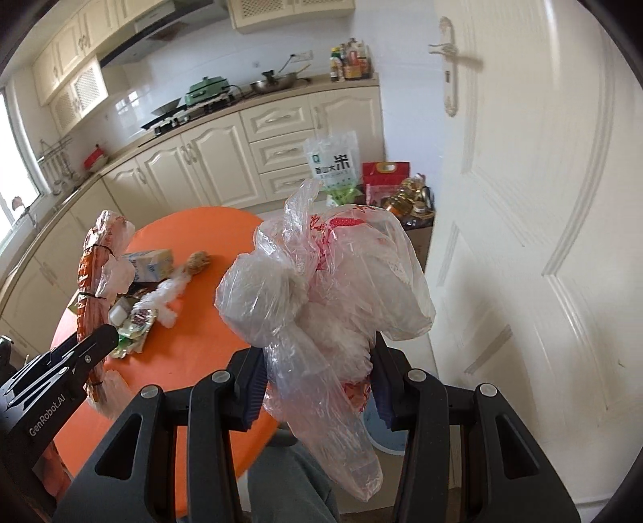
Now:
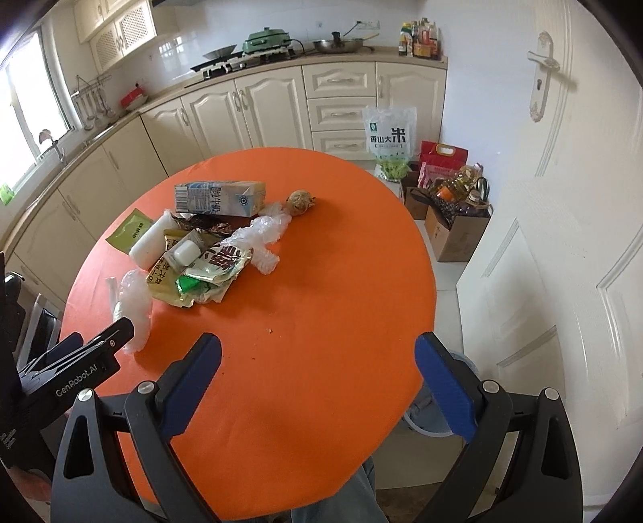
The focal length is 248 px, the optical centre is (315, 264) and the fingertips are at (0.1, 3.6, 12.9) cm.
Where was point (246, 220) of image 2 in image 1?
[156, 285]
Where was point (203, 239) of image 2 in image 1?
[130, 303]
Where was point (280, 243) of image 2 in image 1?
[180, 300]
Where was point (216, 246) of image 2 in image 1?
[132, 309]
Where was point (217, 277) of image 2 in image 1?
[133, 333]
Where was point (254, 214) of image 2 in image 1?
[162, 278]
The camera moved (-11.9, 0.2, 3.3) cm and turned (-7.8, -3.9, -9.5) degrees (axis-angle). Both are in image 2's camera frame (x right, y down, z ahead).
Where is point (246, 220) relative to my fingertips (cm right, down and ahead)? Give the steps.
In image 1: (156, 285)
Lens distortion: too large to triangulate
Estimated depth ≈ 28.7 cm
Right of the camera ≈ -8.3 cm
Down from the camera ≈ -5.3 cm
From the fingertips = (right, down, depth) - fingertips = (-8.3, -5.3, 28.7) - (0.1, 3.6, 12.9) = (-8.4, -8.9, 15.8) cm
Between the fingers? no
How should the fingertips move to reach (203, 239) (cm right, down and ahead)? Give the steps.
In image 1: (130, 303)
Lens distortion: too large to triangulate
Estimated depth ≈ 26.1 cm
Right of the camera ≈ -12.7 cm
Down from the camera ≈ -2.9 cm
From the fingertips = (right, down, depth) - fingertips = (-12.7, -2.9, 26.1) - (0.1, 3.6, 12.9) = (-12.8, -6.5, 13.2) cm
Between the fingers? no
